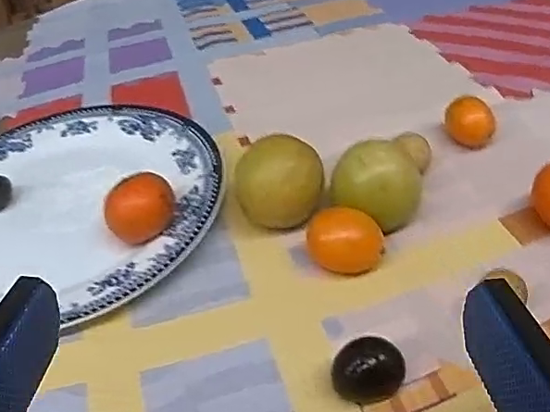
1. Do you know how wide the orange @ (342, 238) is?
I'd put it at 4 centimetres.
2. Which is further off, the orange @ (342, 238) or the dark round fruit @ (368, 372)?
The orange is deeper.
